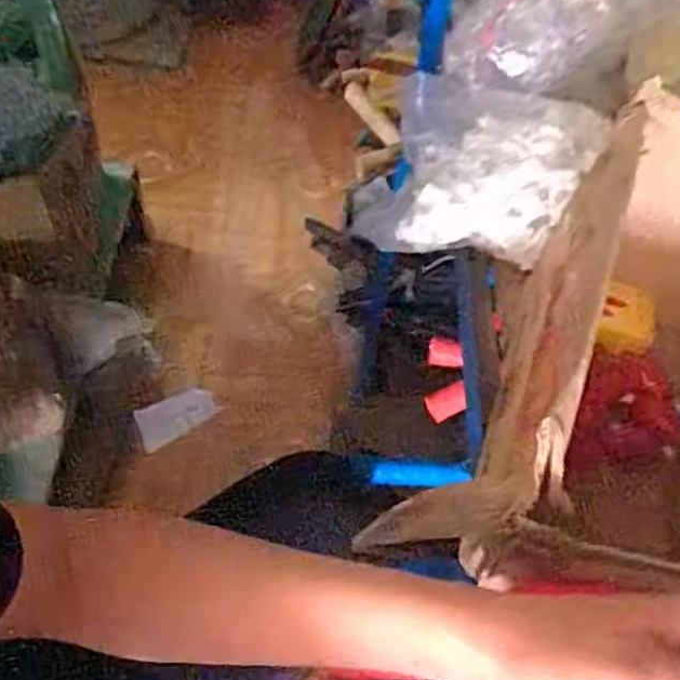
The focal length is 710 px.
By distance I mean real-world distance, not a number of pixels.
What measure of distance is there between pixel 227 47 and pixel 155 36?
41.1cm

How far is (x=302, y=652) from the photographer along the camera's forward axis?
1.124 feet

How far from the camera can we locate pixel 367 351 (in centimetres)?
137.2

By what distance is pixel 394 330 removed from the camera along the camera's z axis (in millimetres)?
1323

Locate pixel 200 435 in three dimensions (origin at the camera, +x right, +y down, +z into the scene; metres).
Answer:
(-0.285, 0.198, 1.424)

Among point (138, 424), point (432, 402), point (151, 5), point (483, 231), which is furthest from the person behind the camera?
point (151, 5)

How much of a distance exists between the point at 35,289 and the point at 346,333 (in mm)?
562

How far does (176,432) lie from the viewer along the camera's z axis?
1394 mm

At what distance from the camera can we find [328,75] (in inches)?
79.69

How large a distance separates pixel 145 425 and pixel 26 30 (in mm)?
683

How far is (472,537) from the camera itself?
40.0cm

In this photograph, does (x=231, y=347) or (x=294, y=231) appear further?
(x=294, y=231)

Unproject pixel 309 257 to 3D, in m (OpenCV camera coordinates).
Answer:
(-0.071, -0.168, 1.637)

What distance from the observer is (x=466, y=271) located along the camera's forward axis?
1.205 metres

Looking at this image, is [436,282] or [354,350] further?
[354,350]

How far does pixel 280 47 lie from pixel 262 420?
3.594 ft

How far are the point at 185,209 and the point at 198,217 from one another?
0.034m

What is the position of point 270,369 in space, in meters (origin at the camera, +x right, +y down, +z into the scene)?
(-0.158, 0.075, 1.610)

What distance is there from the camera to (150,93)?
1970 millimetres

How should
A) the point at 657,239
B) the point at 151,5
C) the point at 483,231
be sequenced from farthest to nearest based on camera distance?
the point at 151,5 > the point at 483,231 > the point at 657,239

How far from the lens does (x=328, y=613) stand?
1.051ft

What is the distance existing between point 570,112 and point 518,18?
12.5cm

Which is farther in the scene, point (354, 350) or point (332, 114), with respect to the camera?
point (332, 114)
